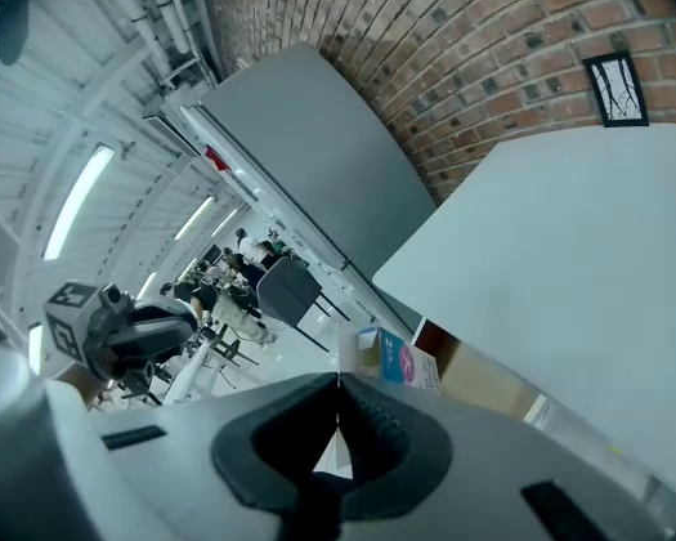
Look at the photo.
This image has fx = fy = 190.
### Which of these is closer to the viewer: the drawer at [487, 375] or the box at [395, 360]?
The box

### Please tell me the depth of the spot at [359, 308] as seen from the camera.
1.569 m

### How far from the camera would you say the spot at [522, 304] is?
0.157 m

